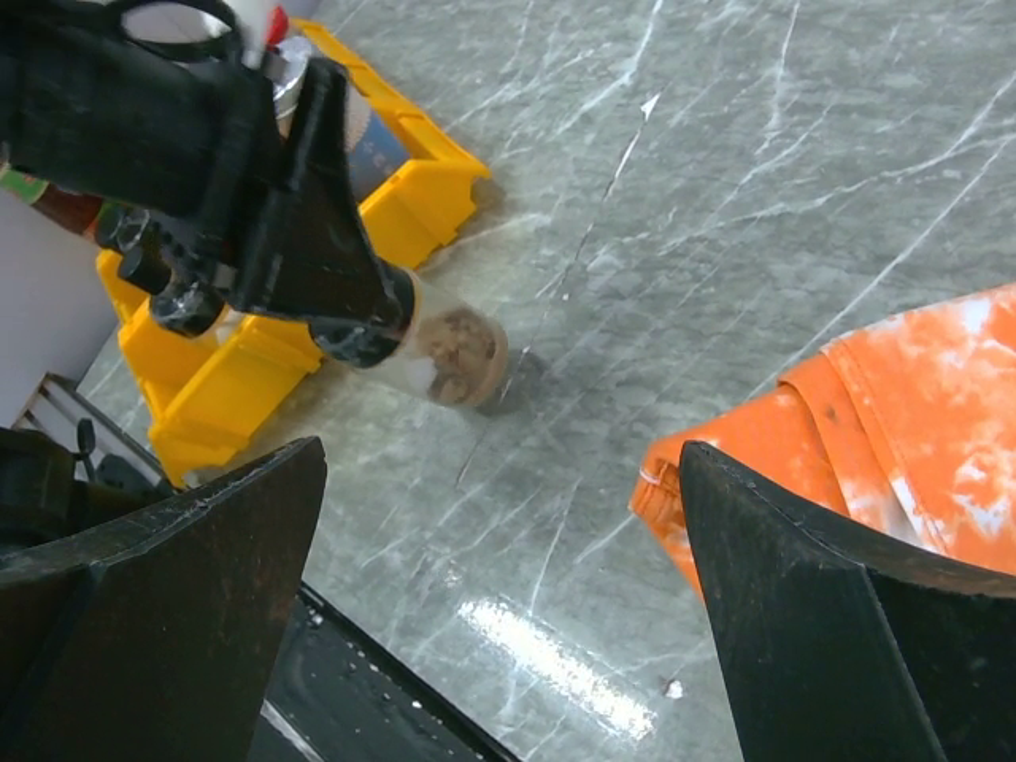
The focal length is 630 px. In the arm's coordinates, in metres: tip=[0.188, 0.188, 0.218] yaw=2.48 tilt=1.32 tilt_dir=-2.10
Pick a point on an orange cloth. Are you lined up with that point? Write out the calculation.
Orange cloth: pixel (891, 429)
Spot straight below the gripper: (701, 563)
Error right in the image: about 0.096 m
Error up in the image: about 0.046 m
Image right, in the arm's axes = (cos(yaw), sin(yaw)) = (cos(2.48), sin(2.48)) = (-0.789, 0.614)
Image up, in the arm's axes = (-sin(yaw), cos(yaw)) = (-0.614, -0.789)
Move = error right * image right + error up * image up = 0.096 * (-0.789, 0.614) + 0.046 * (-0.614, -0.789) = (-0.104, 0.023) m
New position = tip + move = (0.188, 0.188) + (-0.104, 0.023) = (0.084, 0.211) m
Length of the move = sqrt((-0.104)^2 + 0.023^2) = 0.107 m
Lined up (within 0.02 m)? 0.107 >= 0.02, so no
